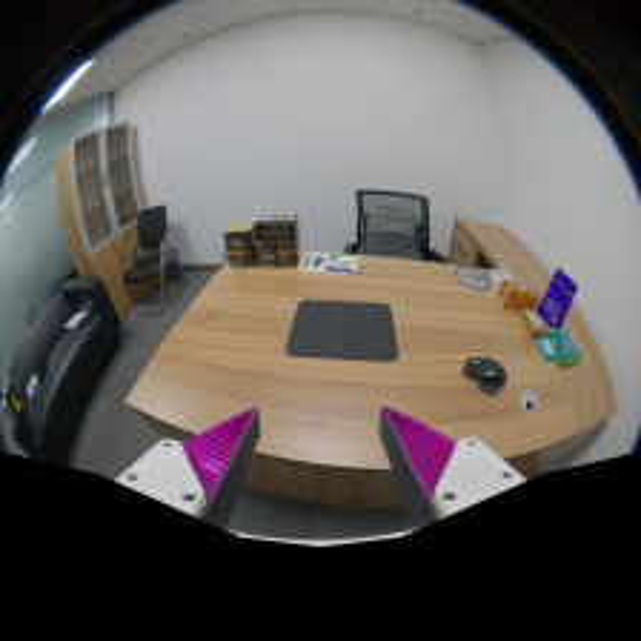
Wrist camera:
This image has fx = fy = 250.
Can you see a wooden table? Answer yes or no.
yes
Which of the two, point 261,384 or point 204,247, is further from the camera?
point 204,247
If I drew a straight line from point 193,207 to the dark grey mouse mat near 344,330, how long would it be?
about 2.112 m
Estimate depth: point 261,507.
about 0.854 m
